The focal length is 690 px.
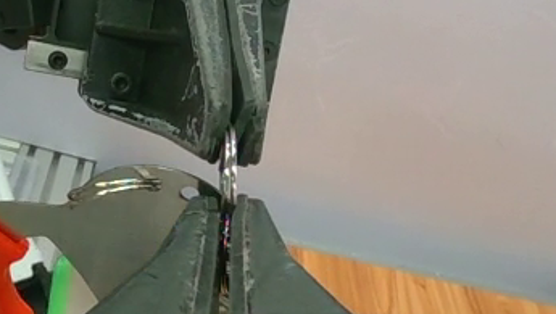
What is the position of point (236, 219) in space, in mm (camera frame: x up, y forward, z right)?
(-12, 128, -8)

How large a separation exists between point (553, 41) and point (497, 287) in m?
0.399

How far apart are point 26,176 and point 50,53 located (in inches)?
23.79

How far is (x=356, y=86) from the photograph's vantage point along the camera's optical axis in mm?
773

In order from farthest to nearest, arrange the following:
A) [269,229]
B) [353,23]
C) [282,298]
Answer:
[353,23], [269,229], [282,298]

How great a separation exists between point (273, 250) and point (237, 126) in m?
0.043

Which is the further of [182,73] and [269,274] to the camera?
[182,73]

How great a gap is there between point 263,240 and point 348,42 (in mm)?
640

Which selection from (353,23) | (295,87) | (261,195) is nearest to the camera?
(353,23)

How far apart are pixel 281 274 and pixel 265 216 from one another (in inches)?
1.30

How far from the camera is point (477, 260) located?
966 millimetres

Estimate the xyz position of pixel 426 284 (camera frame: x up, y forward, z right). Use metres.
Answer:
(-0.160, 0.897, 0.185)

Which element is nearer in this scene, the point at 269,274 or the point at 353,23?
the point at 269,274

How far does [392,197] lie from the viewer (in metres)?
0.884

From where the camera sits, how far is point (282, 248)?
11.3cm

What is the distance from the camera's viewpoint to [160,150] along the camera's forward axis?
82.6 cm

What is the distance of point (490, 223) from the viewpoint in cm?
92.1

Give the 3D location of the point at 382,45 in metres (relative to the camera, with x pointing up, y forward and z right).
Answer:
(0.118, 0.742, 0.109)

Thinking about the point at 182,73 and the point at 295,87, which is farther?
the point at 295,87

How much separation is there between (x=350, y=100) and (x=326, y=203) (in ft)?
0.519

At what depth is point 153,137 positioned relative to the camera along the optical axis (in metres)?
0.812

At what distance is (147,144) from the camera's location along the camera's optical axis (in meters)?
0.817

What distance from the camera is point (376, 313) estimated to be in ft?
2.722
